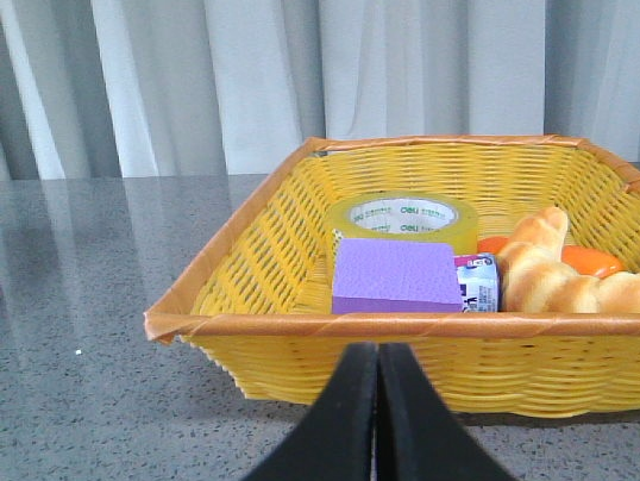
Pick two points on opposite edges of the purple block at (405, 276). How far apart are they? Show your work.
Physical size ≈ 5.9 cm
Endpoints: (333, 276), (456, 276)
Size in the image = 456 - 333 = 123 px
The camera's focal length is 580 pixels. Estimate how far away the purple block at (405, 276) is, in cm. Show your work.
Distance = focal length * physical size / size in the image = 580 * 5.9 / 123 = 27.8 cm
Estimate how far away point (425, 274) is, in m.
0.281
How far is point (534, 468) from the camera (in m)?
0.257
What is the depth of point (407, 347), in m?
0.109
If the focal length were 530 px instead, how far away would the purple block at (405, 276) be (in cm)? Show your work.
Distance = focal length * physical size / size in the image = 530 * 5.9 / 123 = 25.4 cm
